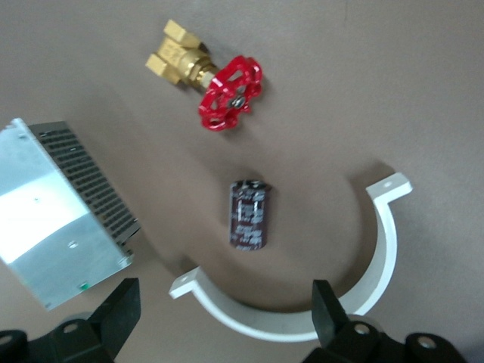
What would the coordinates of the dark maroon electrolytic capacitor be in the camera's reference frame (x forward, y left, z up), in cm?
Answer:
(20.7, -0.4, -0.7)
Provide the 3D position vector of the red-wheeled brass valve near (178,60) in the camera's frame, axes x forward, y left, z up, in cm.
Answer:
(18.7, 4.2, 7.9)
Give the red handle's coordinates in the camera frame, in cm, with axes x forward, y left, z up.
Answer:
(17.0, 0.7, 5.6)
